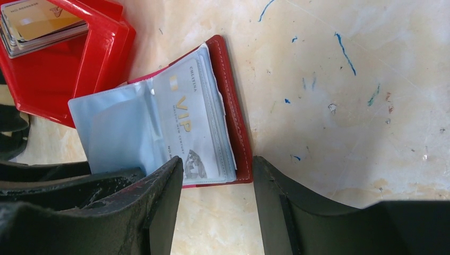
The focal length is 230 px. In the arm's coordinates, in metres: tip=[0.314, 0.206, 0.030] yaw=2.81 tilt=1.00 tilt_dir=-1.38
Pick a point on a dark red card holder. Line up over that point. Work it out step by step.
Dark red card holder: at (239, 142)
Spot straight below the gripper: (226, 158)
Error right in the image: about 0.007 m
Error up in the image: about 0.011 m
Image right, in the arm's axes = (cos(yaw), sin(yaw)) = (cos(2.81), sin(2.81)) = (-0.946, 0.326)
Image up, in the arm's axes = (-sin(yaw), cos(yaw)) = (-0.326, -0.946)
Move = error right * image right + error up * image up = 0.007 * (-0.946, 0.326) + 0.011 * (-0.326, -0.946) = (-0.010, -0.008) m
Goal = tip + move = (0.314, 0.206) + (-0.010, -0.008) = (0.304, 0.198) m
Distance to move = sqrt((-0.010)^2 + (-0.008)^2) = 0.013 m
Lined up already (within 0.02 m)? 0.013 < 0.02, so yes
